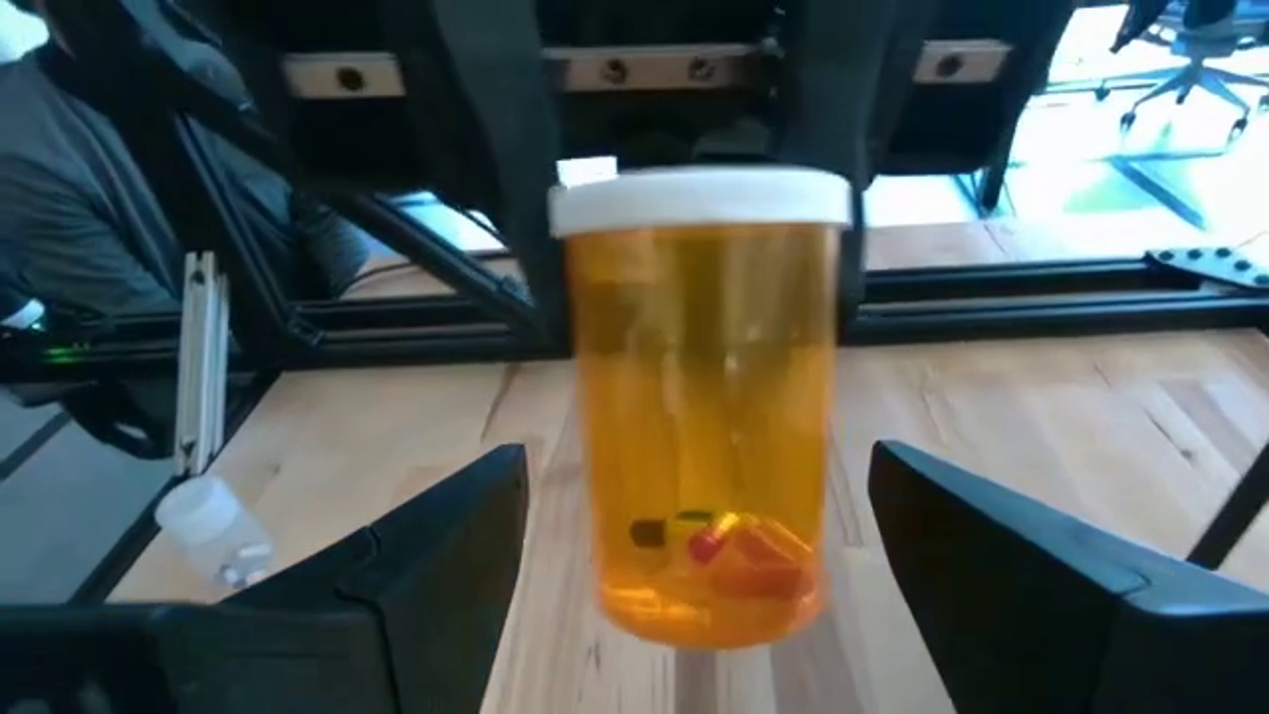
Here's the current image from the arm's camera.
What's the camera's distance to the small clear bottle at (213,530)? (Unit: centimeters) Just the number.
32.5
